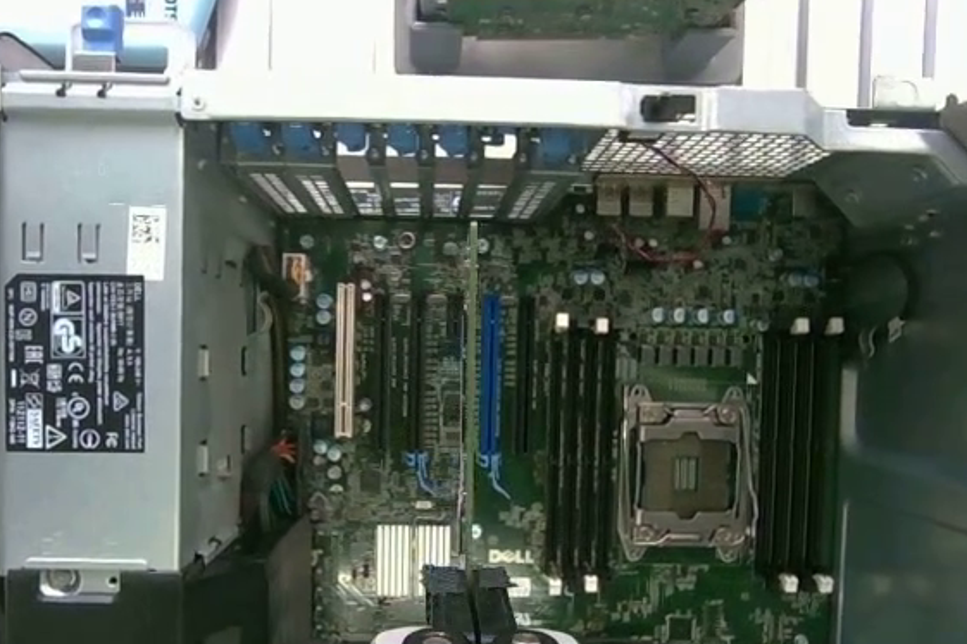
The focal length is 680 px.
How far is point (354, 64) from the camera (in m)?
0.404
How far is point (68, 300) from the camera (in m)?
0.241
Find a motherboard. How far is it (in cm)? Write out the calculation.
Location: (555, 400)
Endpoints: (289, 423), (821, 440)
Span in pixels = √((821 − 289)² + (440 − 423)²) = 532 px
Physical span ≈ 30.8 cm
Depth = focal length × physical span ÷ span in pixels = 680 × 30.8 ÷ 532 = 39.4 cm
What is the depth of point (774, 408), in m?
0.392
